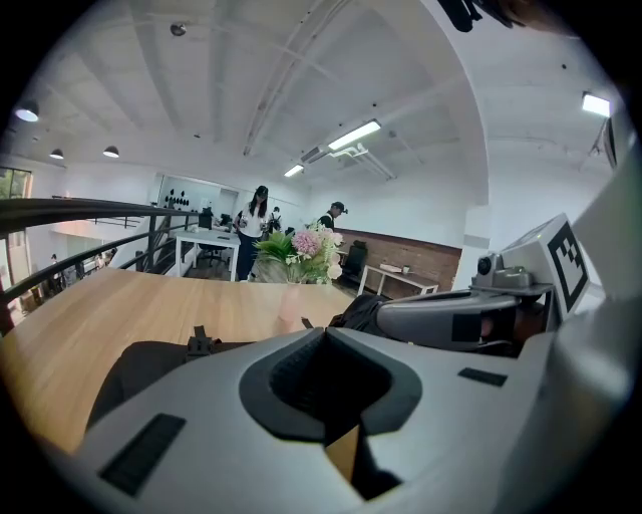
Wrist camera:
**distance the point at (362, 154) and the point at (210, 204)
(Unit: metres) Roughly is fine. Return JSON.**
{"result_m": 5.5}

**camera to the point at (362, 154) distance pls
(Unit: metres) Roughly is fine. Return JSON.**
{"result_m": 2.5}

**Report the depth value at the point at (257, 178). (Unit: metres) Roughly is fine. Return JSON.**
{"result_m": 5.1}

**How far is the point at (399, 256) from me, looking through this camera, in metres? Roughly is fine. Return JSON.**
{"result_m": 2.9}

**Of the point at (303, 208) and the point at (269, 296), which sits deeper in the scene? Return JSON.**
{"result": "point at (303, 208)"}

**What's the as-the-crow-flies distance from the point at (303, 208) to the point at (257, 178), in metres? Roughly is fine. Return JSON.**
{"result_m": 2.2}

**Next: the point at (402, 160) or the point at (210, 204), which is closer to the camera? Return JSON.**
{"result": "point at (402, 160)"}

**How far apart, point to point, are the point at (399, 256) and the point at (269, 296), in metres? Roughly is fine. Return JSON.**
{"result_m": 3.0}

